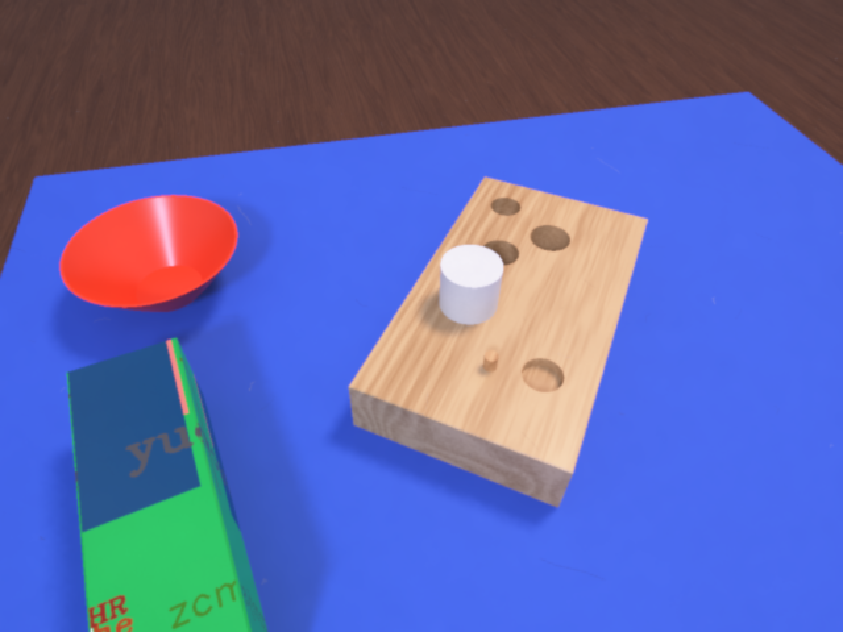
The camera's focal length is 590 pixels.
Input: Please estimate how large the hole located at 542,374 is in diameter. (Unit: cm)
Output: 1.8 centimeters
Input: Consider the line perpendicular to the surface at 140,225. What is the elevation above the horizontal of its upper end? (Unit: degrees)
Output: 39 degrees
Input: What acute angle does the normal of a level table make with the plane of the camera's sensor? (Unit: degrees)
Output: 48 degrees
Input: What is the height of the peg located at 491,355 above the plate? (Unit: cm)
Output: 0.7 centimeters
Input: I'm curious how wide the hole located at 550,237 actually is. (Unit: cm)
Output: 2.1 centimeters
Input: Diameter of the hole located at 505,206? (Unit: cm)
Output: 1.6 centimeters
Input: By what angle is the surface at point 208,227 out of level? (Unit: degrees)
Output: 51 degrees
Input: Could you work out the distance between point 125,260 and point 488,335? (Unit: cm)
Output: 19.8 centimeters
